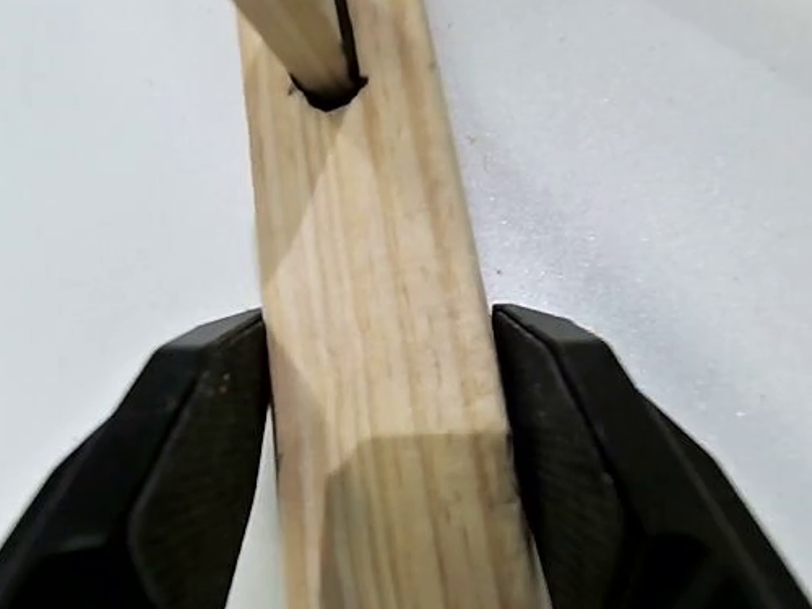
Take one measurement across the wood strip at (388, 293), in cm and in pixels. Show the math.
Physical span ≈ 3.9 cm
Edges: (264, 304), (481, 285)
Span in pixels = √((481 − 264)² + (304 − 285)²) = 218 px
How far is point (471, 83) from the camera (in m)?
0.12
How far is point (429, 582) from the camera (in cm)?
7.3
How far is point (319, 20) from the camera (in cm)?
7.8
